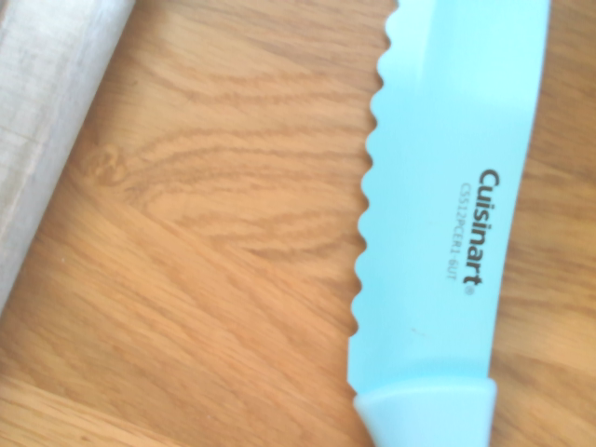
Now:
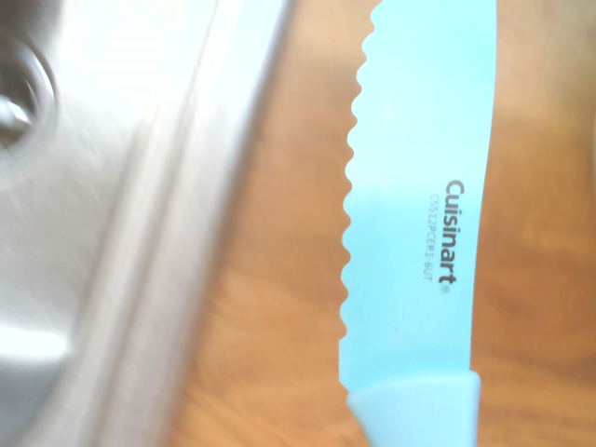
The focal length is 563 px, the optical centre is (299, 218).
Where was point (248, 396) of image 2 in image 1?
[188, 215]
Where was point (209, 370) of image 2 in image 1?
[129, 169]
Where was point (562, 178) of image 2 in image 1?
out of view
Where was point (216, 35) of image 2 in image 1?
out of view
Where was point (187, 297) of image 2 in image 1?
[98, 46]
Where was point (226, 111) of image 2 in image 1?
out of view
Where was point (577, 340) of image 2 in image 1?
out of view
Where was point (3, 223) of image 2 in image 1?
out of view
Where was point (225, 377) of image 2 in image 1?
[154, 183]
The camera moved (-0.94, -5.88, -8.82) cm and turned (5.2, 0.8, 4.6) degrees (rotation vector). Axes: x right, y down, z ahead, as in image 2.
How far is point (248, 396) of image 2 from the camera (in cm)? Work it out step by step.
In image 1: (188, 215)
Lens distortion: small
With the camera's turn undone = (188, 215) rotated by (-5.2, -0.8, -4.6) degrees = (181, 276)
Parallax in y = 276 - 396 = -120 px
Pixels from centre = 276 - 218 = 58 px
Depth = (focal length * move down - pixels from centre * move ahead) / parallax = (563 * (-5.88) - 58 * (-8.82)) / (-120) = (-3310.44 - (-511.56)) / (-120) = -2798.88 / (-120) = 23.3 cm
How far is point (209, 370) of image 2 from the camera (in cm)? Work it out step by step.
In image 1: (129, 169)
Lens distortion: small
With the camera's turn undone = (129, 169) rotated by (-5.2, -0.8, -4.6) degrees = (120, 234)
Parallax in y = 234 - 370 = -136 px
Pixels from centre = 234 - 218 = 16 px
Depth = (focal length * move down - pixels from centre * move ahead) / parallax = (563 * (-5.88) - 16 * (-8.82)) / (-136) = (-3310.44 - (-141.12)) / (-136) = -3169.32 / (-136) = 23.3 cm
